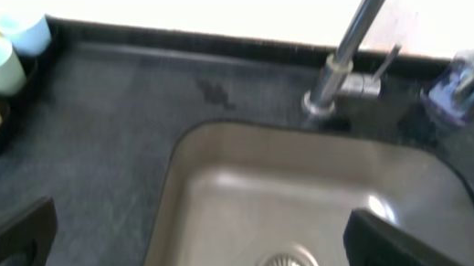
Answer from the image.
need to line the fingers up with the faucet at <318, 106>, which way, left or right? right
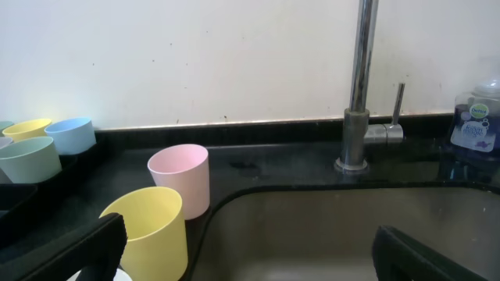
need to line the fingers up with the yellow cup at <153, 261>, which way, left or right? left
